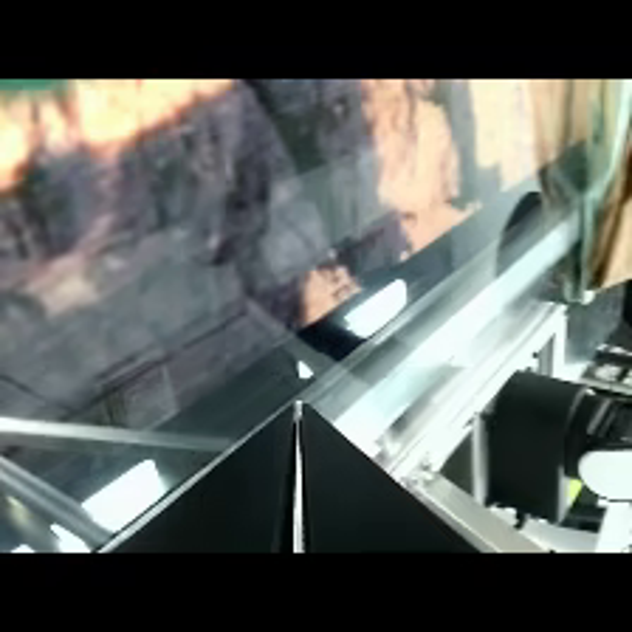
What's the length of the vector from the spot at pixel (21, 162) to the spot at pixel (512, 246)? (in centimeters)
54.3 centimeters
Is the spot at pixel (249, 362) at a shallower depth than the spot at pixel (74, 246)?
no
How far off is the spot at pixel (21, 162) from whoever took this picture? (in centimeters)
27.1 centimeters
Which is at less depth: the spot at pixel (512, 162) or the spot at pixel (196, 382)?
the spot at pixel (196, 382)
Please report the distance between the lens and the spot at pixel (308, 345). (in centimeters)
46.1 centimeters
